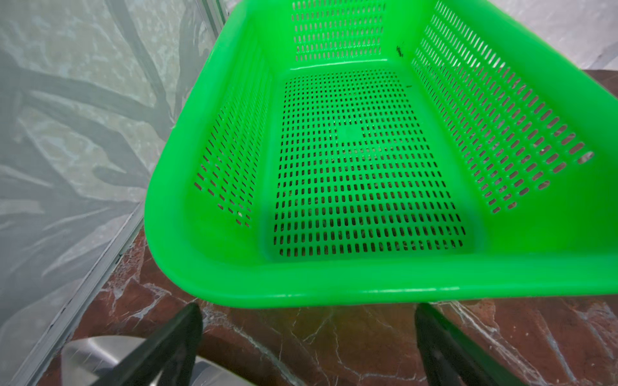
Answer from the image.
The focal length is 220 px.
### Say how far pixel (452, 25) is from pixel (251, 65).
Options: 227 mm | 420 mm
227 mm

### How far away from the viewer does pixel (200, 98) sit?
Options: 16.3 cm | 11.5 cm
16.3 cm

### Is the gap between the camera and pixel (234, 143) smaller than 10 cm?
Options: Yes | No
No

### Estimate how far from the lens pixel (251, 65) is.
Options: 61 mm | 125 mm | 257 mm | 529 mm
257 mm

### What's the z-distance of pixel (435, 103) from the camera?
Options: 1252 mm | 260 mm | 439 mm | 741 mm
260 mm

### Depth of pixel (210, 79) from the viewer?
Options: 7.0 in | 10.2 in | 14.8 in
7.0 in

